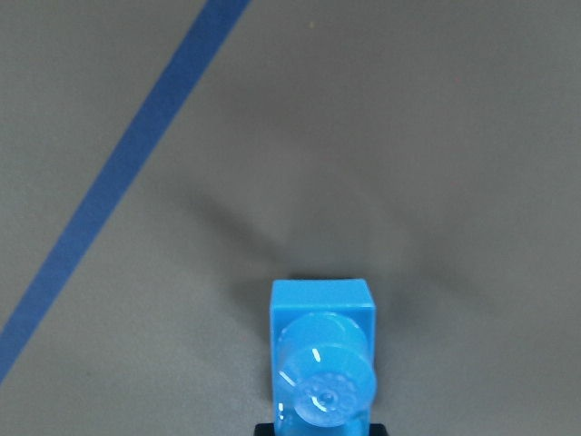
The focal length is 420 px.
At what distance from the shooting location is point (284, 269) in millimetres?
168

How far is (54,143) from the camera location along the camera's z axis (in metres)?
0.154

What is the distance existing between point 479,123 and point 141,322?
153mm

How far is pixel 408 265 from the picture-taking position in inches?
6.60

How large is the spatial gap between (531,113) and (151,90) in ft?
0.452

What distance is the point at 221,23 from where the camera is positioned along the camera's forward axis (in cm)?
14.4

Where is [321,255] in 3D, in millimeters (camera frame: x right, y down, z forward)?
(12, 14, 166)

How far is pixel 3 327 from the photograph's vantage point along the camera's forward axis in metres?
0.173

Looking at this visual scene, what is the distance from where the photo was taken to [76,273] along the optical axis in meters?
0.168

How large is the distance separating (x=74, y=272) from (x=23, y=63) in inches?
3.09

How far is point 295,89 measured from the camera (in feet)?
0.490

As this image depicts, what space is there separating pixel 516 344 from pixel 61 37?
211 mm

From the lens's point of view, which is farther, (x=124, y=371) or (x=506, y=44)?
(x=124, y=371)

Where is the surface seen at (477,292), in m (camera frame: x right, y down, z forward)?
(0.076, 0.029, 0.171)

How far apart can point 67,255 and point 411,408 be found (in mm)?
158

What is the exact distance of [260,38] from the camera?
0.145m

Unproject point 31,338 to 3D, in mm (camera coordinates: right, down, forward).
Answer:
(-108, 49, 175)

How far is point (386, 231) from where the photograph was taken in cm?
16.4

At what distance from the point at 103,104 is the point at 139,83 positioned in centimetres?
1.5

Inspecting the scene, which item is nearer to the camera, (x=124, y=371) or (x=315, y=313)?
(x=315, y=313)
